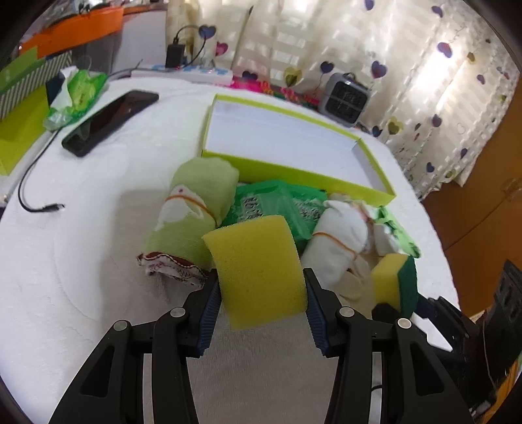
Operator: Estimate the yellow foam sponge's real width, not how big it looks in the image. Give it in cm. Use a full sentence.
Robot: The real width of the yellow foam sponge is roughly 4 cm.
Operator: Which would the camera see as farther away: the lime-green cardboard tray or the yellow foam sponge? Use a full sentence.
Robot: When the lime-green cardboard tray and the yellow foam sponge are compared by camera distance, the farther is the lime-green cardboard tray.
